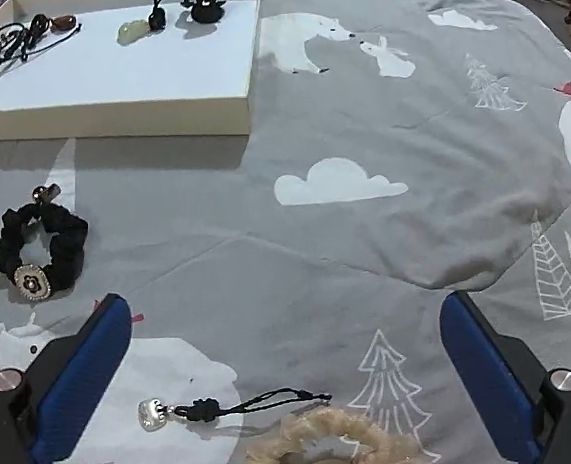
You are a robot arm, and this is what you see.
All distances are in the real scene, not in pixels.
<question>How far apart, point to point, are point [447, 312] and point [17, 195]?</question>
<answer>About 278 millimetres.</answer>
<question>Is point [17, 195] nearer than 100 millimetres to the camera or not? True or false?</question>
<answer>False</answer>
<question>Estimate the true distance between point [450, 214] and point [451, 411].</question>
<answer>My estimate is 119 millimetres.</answer>
